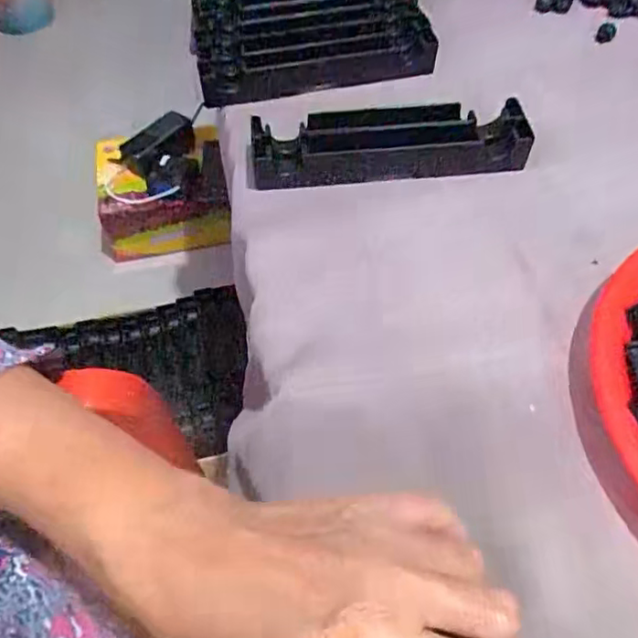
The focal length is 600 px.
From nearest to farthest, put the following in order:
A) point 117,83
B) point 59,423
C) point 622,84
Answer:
point 59,423
point 622,84
point 117,83

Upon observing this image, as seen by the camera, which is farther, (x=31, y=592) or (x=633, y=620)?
(x=31, y=592)

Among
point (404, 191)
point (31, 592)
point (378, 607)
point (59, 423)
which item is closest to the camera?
point (378, 607)

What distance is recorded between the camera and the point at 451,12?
0.584m

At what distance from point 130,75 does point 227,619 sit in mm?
1056

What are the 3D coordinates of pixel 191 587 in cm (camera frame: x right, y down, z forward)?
(-4.3, 9.0, 20.3)

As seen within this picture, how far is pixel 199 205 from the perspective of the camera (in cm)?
106.0

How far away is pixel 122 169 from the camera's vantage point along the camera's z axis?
1094 mm

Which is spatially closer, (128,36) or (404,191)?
(404,191)

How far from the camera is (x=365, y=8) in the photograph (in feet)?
1.820

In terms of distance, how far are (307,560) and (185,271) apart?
1.007 metres

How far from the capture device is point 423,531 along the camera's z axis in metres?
0.240

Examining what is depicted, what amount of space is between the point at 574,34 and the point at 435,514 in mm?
515

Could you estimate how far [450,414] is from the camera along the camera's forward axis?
12.98 inches

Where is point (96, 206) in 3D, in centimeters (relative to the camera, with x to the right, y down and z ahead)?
(-38.7, -19.6, 104.7)

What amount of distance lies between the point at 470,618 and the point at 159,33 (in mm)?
924

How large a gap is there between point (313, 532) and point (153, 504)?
0.061m

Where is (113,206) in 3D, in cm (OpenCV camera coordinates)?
(-35.4, -19.5, 103.8)

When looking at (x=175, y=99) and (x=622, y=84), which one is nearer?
(x=622, y=84)

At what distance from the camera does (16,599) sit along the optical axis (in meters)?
0.305

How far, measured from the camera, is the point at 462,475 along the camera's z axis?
1.023 feet

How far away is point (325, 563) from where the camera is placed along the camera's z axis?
0.687 ft

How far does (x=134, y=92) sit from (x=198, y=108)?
140 millimetres
